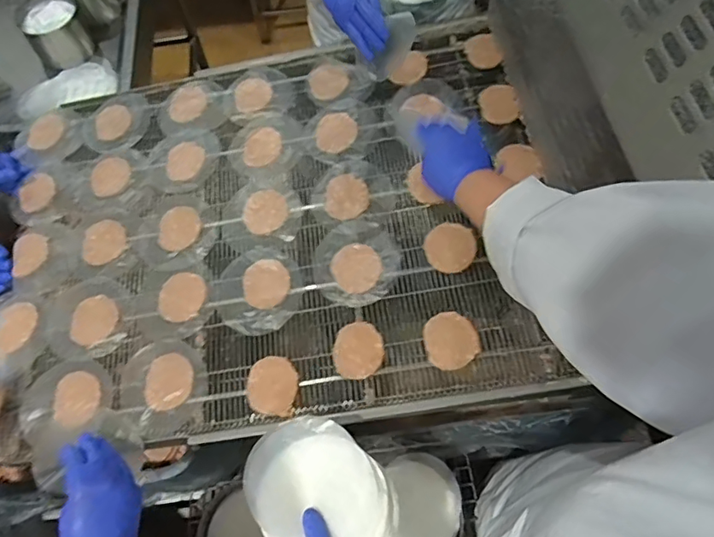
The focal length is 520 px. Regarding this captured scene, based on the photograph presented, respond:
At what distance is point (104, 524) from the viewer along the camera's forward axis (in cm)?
52.6

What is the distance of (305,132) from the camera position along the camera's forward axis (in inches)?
32.52

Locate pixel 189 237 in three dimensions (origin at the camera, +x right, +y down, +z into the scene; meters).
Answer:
(-0.249, -0.046, 0.768)

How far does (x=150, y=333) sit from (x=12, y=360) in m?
0.21

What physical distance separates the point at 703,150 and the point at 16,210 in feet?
3.06

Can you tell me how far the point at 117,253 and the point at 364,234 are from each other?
1.220 feet

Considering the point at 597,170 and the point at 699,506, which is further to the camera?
the point at 597,170

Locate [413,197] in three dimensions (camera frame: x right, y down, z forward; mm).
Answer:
(81, -102, 740)

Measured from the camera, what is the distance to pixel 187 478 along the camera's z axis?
770mm

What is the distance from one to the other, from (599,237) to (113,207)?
0.70 metres

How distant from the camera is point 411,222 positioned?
724 mm

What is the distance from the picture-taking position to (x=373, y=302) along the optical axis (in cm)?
68.4

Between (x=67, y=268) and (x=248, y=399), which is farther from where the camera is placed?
(x=67, y=268)

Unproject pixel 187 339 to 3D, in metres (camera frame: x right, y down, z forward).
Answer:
(-0.228, 0.095, 0.695)

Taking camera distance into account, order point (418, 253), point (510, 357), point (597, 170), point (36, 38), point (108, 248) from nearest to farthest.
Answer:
point (597, 170), point (510, 357), point (418, 253), point (108, 248), point (36, 38)

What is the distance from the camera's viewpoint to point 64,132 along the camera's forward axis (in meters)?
0.89

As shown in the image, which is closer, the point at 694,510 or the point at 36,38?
the point at 694,510

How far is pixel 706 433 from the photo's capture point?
21.9 centimetres

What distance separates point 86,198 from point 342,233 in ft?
1.40

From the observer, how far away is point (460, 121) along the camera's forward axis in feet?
2.34

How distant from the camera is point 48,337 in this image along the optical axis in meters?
0.73

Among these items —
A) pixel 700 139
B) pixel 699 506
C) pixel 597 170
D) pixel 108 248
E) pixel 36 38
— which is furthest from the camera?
pixel 36 38

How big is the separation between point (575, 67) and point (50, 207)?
78.6 centimetres
